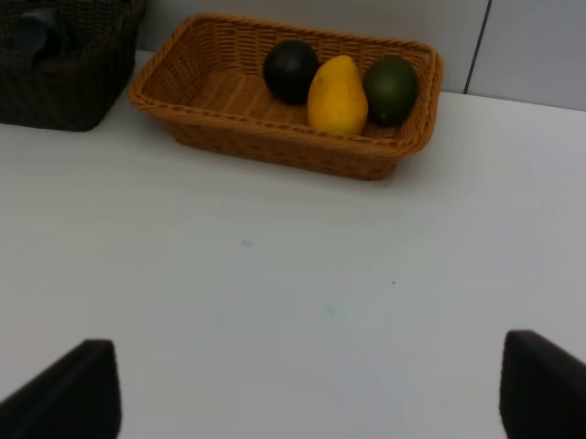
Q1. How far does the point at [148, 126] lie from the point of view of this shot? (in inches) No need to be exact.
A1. 25 in

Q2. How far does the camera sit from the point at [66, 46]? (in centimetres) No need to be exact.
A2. 59 cm

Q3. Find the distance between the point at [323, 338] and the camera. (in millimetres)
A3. 446 mm

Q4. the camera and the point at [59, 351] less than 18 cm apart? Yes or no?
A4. Yes

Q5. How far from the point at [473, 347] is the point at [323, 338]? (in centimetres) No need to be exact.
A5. 12 cm

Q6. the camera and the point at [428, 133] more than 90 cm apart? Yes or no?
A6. No

